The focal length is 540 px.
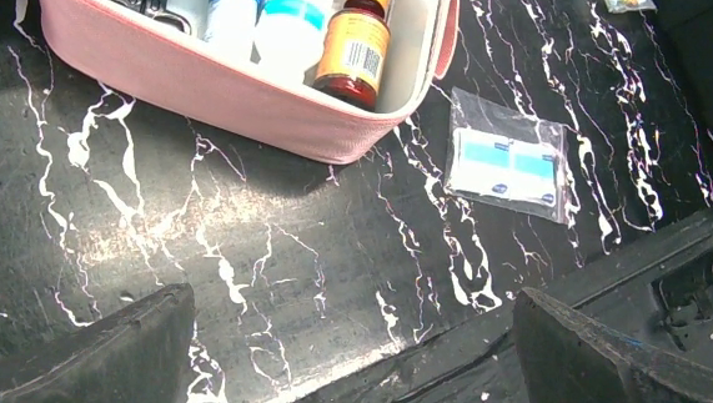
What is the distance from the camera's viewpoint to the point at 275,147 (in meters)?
0.369

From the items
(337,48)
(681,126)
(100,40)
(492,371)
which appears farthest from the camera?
(681,126)

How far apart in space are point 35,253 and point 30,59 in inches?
4.52

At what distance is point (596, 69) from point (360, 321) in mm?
365

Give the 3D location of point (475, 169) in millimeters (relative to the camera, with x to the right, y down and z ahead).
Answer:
(95, -25, 433)

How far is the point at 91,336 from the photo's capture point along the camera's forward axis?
0.334 ft

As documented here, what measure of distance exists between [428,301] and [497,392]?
8.9 centimetres

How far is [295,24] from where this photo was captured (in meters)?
0.343

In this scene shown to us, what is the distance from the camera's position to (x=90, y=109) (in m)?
0.324

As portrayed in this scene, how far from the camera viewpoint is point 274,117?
32.6cm

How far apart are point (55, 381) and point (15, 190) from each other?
0.848ft

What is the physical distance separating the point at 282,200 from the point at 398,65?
118 mm

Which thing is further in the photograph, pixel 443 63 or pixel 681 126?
pixel 681 126

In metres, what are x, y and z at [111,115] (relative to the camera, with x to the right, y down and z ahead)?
(-0.148, -0.052, 0.329)

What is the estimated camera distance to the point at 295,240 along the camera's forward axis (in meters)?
0.358

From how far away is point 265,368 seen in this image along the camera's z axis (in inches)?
12.90

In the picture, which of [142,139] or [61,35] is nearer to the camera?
[61,35]

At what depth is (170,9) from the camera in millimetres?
350

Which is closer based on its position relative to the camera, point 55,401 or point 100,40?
point 55,401

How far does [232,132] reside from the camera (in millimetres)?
359

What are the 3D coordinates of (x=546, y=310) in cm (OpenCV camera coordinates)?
(4.5, 2.6, 12.5)

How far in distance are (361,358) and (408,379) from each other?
41mm

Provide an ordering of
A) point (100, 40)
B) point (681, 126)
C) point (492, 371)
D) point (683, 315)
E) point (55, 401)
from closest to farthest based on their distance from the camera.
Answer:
1. point (55, 401)
2. point (100, 40)
3. point (492, 371)
4. point (683, 315)
5. point (681, 126)
